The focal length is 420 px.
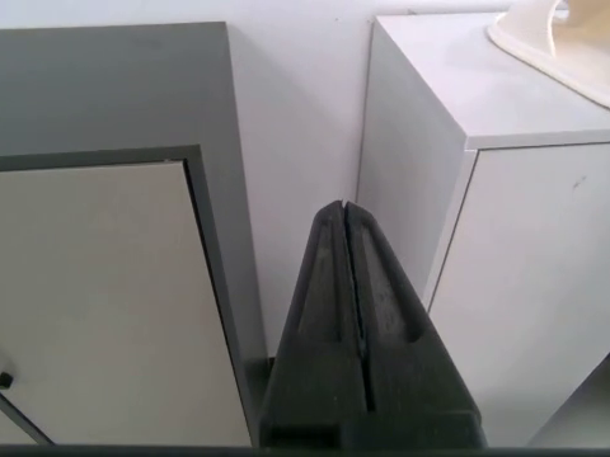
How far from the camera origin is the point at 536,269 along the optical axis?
405mm

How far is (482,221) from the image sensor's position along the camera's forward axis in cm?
35.1

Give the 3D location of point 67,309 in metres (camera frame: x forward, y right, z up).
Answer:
(0.402, -0.229, -0.078)

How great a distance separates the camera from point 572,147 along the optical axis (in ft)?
1.012

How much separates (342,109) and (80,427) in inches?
22.92

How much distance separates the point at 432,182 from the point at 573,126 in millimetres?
113

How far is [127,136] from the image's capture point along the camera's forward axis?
11.96 inches

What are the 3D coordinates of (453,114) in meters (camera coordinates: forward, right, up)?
(0.320, 0.115, 0.088)

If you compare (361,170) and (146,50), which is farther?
(361,170)

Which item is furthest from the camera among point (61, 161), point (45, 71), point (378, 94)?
point (378, 94)

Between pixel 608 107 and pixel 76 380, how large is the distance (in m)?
0.609

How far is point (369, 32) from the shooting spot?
543 millimetres

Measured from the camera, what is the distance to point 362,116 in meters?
0.621

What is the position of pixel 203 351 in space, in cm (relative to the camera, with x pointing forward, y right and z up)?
(47.9, -11.6, -14.2)

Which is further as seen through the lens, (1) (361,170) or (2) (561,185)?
(1) (361,170)

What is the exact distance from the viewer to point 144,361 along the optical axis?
0.479 metres

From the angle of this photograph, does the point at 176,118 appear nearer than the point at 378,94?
Yes

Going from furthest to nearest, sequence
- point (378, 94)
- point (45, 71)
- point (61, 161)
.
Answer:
1. point (378, 94)
2. point (45, 71)
3. point (61, 161)

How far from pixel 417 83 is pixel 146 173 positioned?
0.829 feet

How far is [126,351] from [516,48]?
0.516 meters

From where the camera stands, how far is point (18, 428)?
1.808 ft

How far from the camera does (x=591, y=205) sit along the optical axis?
34.8cm

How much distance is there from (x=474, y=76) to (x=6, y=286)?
0.460 meters
